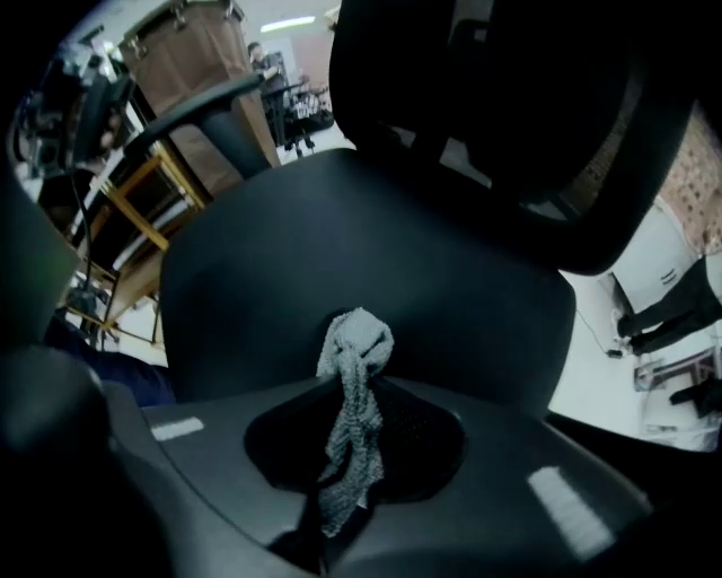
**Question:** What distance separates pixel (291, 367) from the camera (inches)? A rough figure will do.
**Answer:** 5 inches.

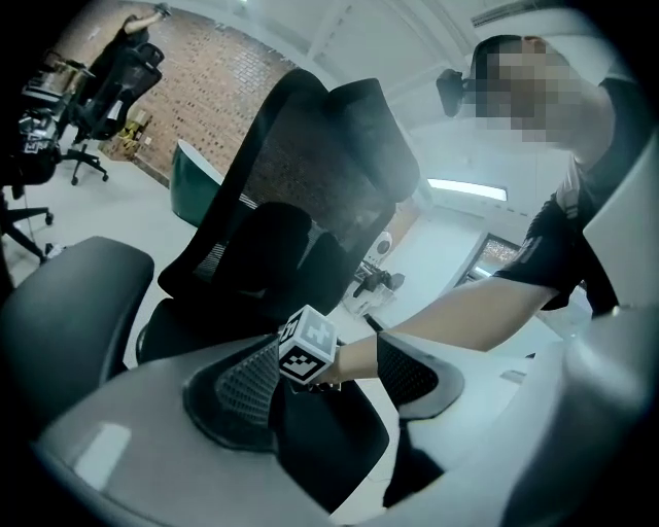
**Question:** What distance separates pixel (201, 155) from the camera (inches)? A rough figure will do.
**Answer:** 58 inches.

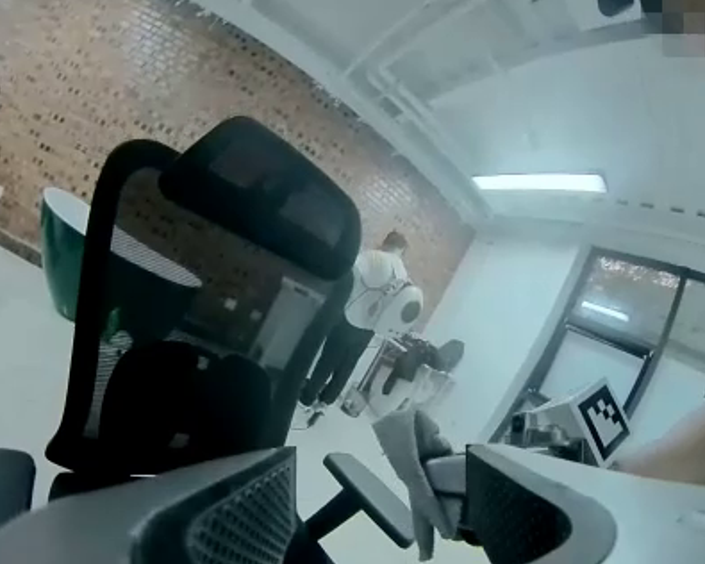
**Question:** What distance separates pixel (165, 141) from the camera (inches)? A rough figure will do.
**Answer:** 75 inches.

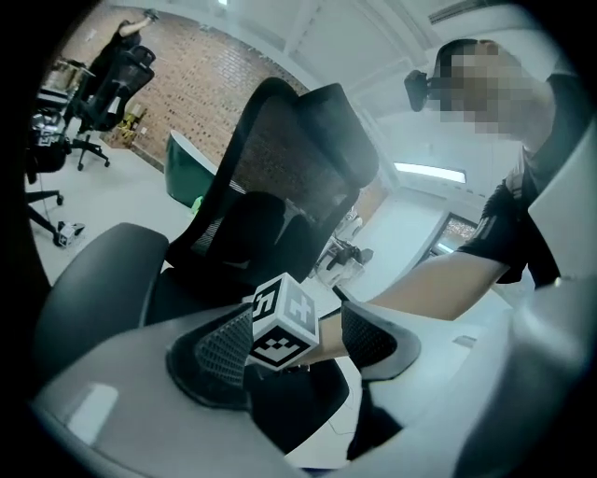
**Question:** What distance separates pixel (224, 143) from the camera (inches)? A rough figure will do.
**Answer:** 70 inches.

